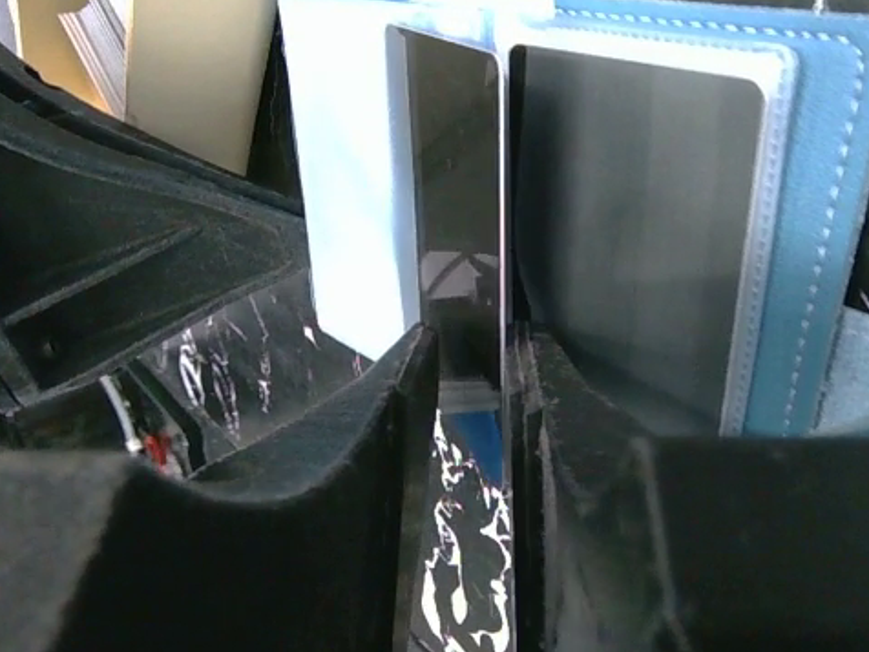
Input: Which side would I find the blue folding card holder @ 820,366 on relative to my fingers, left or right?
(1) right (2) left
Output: (1) right
